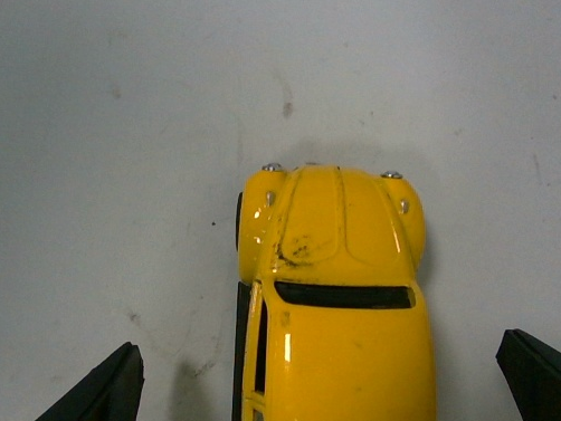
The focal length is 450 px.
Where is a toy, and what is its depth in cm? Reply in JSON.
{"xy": [338, 342], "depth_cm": 9.0}
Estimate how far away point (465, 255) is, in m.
0.143
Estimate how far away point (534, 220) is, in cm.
15.0
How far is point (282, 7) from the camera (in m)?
0.161
